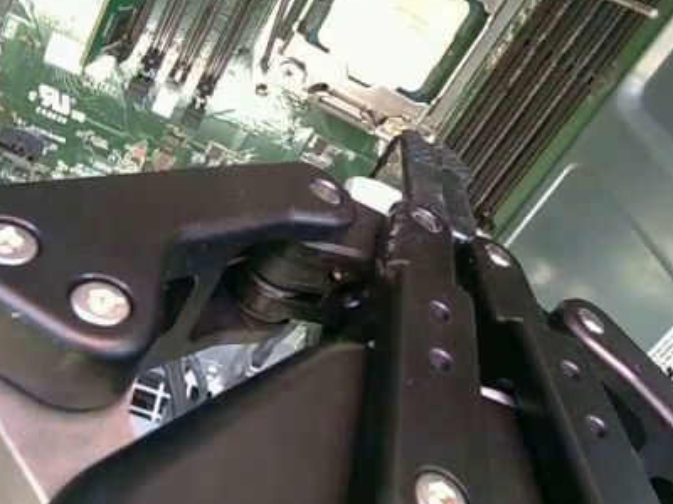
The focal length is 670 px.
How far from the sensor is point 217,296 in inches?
4.25

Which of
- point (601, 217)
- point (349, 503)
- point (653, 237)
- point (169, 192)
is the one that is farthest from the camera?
point (601, 217)

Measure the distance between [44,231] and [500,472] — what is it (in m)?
0.06

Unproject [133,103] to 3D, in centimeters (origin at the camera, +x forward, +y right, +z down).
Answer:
(25.0, -7.5, -5.6)

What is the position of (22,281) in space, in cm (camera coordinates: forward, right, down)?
(6.8, -3.1, 0.3)

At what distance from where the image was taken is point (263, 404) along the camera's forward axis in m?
0.07

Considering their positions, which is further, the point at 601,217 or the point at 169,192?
the point at 601,217

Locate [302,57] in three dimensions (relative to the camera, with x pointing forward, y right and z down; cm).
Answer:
(23.5, -1.2, -6.9)

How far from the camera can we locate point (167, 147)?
26.0cm

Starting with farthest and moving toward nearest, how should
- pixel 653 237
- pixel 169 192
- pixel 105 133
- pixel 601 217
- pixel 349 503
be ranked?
pixel 105 133, pixel 601 217, pixel 653 237, pixel 169 192, pixel 349 503

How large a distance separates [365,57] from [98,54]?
8.9 centimetres

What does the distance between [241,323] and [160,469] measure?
0.04m

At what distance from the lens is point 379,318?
0.303ft

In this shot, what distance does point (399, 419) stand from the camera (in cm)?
7.0

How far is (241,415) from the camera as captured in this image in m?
0.07

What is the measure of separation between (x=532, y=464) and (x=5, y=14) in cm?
22.9

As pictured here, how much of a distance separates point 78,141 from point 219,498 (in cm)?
22.5

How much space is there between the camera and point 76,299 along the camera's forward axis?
0.228 feet

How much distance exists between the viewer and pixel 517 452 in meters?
0.08

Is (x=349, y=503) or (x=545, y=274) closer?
(x=349, y=503)

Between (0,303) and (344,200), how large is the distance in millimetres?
61

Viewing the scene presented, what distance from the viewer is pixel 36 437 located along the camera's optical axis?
0.07 metres
